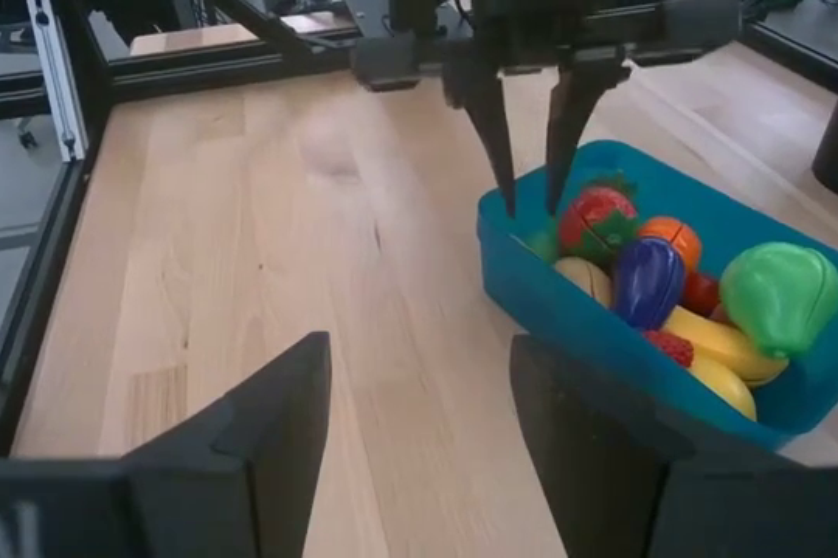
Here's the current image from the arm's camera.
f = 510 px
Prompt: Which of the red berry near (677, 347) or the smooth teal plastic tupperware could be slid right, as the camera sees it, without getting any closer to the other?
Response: the red berry

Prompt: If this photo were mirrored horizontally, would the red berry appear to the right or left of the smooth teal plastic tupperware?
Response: left

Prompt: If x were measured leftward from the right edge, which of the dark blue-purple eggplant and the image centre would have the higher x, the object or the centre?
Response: the centre

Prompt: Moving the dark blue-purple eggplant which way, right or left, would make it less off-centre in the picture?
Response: left

